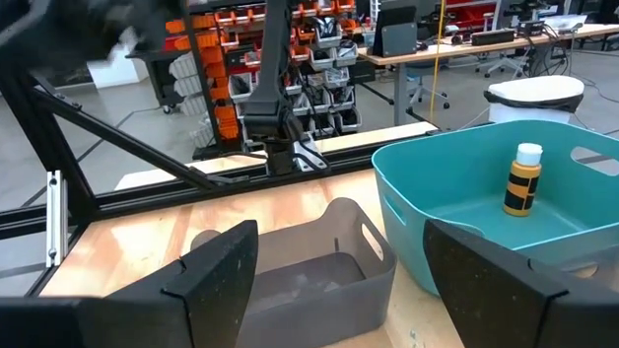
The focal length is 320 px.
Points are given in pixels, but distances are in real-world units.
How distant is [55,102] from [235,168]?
0.982 feet

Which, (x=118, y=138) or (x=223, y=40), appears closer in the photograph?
(x=118, y=138)

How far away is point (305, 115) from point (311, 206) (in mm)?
1747

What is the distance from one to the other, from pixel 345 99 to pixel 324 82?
0.606ft

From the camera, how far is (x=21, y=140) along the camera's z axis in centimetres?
363.1

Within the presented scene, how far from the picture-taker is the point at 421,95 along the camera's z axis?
3467 mm

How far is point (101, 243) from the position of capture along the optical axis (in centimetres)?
50.1

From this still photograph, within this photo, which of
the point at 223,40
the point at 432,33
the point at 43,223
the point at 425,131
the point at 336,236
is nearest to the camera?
the point at 336,236

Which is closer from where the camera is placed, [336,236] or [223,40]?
[336,236]

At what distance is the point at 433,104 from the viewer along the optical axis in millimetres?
3116

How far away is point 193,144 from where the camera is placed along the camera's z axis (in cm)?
285.7

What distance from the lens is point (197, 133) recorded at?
8.891ft

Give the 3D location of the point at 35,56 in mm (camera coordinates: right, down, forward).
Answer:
(-199, -85, 229)

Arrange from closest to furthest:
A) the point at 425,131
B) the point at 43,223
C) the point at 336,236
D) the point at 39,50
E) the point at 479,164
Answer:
the point at 39,50 → the point at 336,236 → the point at 479,164 → the point at 43,223 → the point at 425,131

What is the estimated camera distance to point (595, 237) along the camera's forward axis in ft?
1.014

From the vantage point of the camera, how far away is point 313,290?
37.9 cm

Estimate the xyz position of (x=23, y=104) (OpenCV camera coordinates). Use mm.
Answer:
(-416, -100, 457)

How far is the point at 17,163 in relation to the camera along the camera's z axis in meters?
3.083

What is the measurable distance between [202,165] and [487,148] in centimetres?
55.2

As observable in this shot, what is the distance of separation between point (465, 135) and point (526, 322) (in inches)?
17.20

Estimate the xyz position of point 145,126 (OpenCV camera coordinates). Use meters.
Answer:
(-1.818, -0.524, 3.502)

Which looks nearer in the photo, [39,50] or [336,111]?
[39,50]

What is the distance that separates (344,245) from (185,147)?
8.885ft
